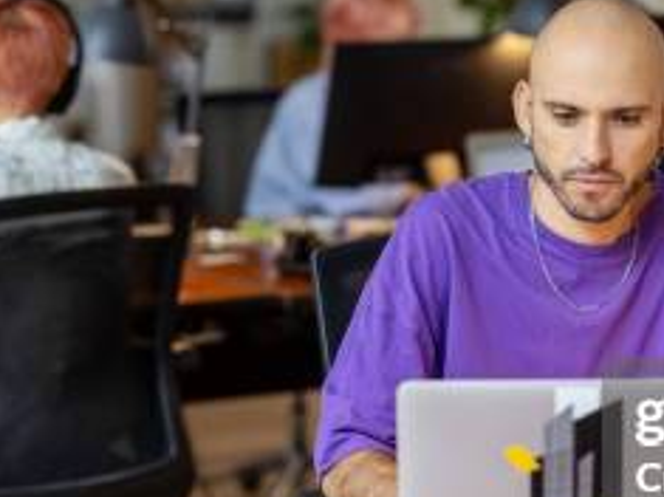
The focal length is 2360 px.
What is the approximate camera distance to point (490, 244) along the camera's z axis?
9.38 feet

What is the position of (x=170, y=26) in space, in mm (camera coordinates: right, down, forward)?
(-373, -515, 5501)

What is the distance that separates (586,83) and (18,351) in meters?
1.44

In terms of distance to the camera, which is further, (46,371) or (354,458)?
(46,371)

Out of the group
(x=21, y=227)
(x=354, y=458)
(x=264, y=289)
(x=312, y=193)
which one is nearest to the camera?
(x=354, y=458)

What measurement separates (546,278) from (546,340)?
0.08 m

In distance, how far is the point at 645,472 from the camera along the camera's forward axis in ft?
7.67

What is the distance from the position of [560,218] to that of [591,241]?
48mm

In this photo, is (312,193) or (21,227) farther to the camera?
(312,193)

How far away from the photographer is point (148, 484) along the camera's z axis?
13.3 ft

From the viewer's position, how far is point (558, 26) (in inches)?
108

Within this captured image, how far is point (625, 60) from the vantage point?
8.84 ft

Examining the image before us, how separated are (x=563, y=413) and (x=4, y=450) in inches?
69.4

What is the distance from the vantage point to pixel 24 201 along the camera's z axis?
3713 mm

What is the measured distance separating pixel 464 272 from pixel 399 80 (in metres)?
2.30

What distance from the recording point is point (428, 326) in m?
2.86

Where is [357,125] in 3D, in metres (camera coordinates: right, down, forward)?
(0.06, -0.27, 5.12)

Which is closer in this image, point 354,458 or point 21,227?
point 354,458

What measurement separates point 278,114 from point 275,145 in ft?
0.28

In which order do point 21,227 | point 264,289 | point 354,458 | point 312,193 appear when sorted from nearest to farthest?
point 354,458 < point 21,227 < point 264,289 < point 312,193

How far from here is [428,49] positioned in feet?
16.9

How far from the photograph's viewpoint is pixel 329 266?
128 inches

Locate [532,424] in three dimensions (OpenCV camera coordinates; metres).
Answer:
(0.20, 0.17, 2.31)
